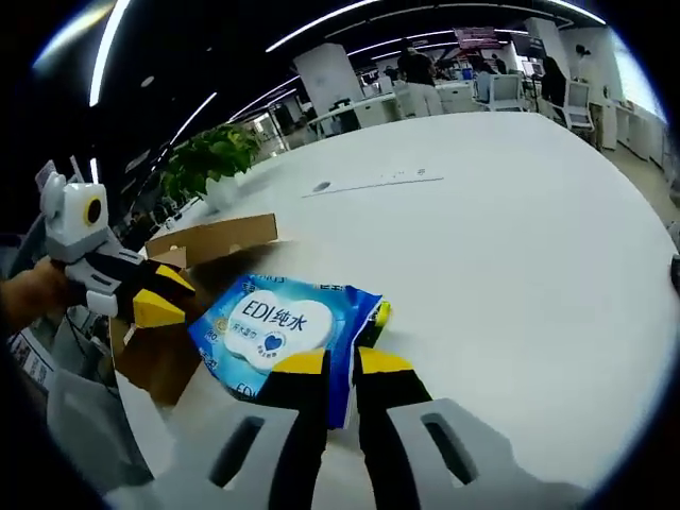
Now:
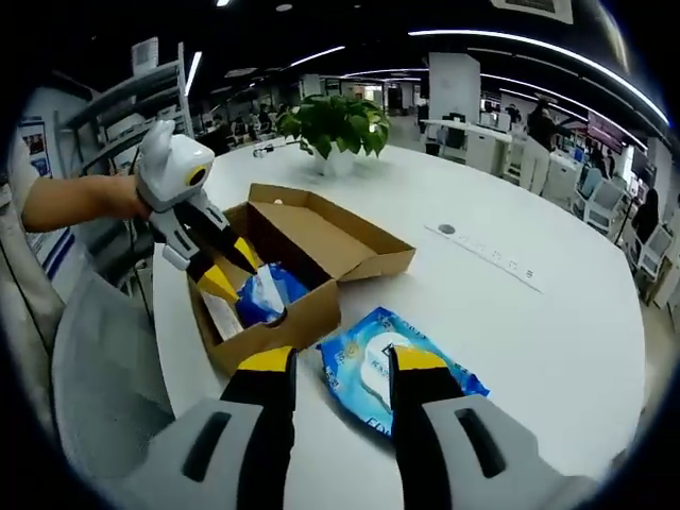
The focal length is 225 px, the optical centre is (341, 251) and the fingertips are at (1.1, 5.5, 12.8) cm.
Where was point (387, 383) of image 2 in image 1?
[248, 339]
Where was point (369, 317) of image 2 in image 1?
[232, 289]
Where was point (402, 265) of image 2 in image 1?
[267, 233]
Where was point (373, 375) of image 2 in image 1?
[235, 338]
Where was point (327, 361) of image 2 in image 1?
[199, 344]
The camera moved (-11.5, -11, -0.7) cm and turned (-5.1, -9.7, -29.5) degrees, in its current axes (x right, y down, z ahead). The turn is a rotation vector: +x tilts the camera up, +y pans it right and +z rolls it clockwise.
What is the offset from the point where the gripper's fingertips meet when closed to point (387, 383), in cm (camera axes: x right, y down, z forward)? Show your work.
In image 1: (248, 339)
Lens distortion: too large to triangulate
Depth ≈ 18.7 cm
Right of the camera ≈ 4.5 cm
Down from the camera ≈ 12.8 cm
Offset = (right, down, depth) - fingertips = (4.5, 12.8, 18.7) - (1.1, 5.5, 12.8) = (3.4, 7.3, 5.9) cm
Is that point where the fingertips would close? no
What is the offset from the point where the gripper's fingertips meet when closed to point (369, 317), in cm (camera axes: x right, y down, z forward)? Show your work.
In image 1: (232, 289)
Lens distortion: small
Without the rotation = (232, 289) rotated by (5.1, 9.7, 29.5) degrees = (275, 222)
Disparity in y = 222 - 317 = -95 px
Pixels from centre = 222 - 251 = -29 px
Depth = (focal length * move down - pixels from centre * move ahead) / disparity = (225 * (-11) - (-29) * (-0.7)) / (-95) = (-2475 - 20.3) / (-95) = -2495.3 / (-95) = 26.3 cm
Right of the camera ≈ 3.4 cm
Down from the camera ≈ 8.0 cm
Offset = (right, down, depth) - fingertips = (3.4, 8.0, 26.3) - (1.1, 5.5, 12.8) = (2.3, 2.5, 13.5) cm
Is that point where the fingertips would close? no
